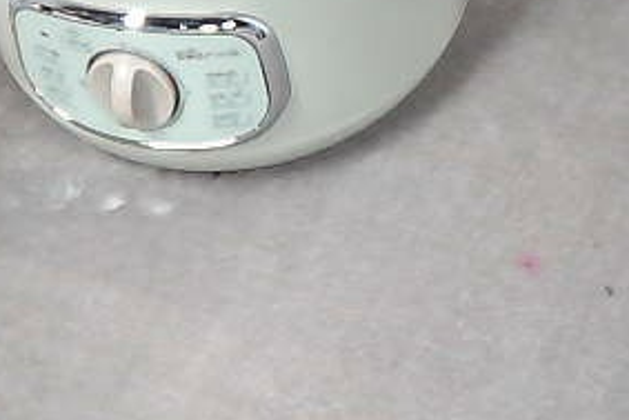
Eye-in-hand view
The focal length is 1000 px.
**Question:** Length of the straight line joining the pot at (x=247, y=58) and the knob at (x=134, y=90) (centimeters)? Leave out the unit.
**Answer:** 5.0

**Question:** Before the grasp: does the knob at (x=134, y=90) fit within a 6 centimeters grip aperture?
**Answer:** yes

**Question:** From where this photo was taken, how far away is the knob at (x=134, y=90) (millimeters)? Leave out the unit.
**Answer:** 419

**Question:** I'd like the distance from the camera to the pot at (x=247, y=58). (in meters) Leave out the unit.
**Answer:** 0.408

